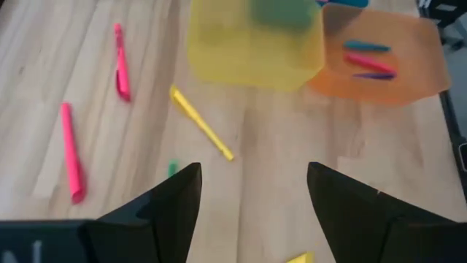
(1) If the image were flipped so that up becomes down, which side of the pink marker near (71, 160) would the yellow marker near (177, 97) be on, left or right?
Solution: right
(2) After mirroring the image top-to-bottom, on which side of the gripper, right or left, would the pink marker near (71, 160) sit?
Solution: left
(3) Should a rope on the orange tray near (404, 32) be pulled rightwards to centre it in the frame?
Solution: no
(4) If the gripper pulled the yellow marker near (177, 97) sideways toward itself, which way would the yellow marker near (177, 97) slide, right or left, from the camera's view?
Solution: right
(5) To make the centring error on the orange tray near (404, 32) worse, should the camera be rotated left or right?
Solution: left
